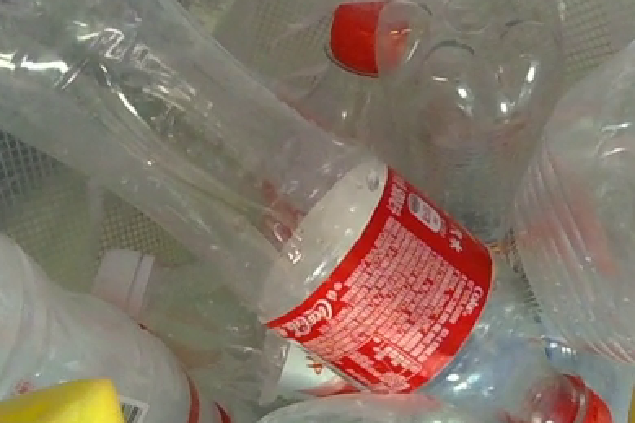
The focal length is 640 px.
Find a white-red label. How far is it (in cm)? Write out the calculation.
Position in the image: (393, 316)
Edge pixels: (338, 369), (453, 221)
Apparent span = √((453 − 338)² + (369 − 221)²) = 187 px
Real span ≈ 5.5 cm
Depth = focal length × real span / apparent span = 640 × 5.5 / 187 = 18.8 cm
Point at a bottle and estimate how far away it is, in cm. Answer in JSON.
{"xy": [59, 33], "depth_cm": 17.7}
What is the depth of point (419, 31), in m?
0.207
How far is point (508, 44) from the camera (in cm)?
19.6
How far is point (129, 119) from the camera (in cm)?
18.0
